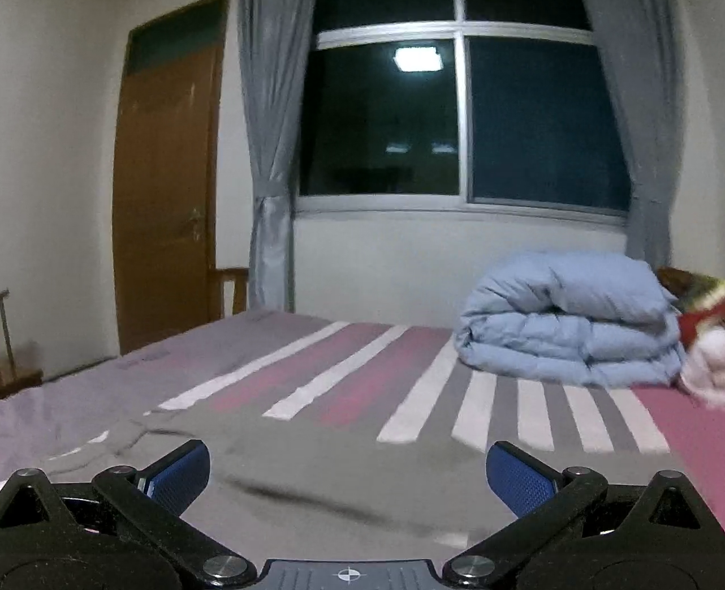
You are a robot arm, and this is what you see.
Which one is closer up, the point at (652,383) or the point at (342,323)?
the point at (652,383)
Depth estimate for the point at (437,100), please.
approx. 1.81 meters
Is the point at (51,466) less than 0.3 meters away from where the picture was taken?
no
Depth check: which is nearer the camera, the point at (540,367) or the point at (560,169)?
the point at (540,367)
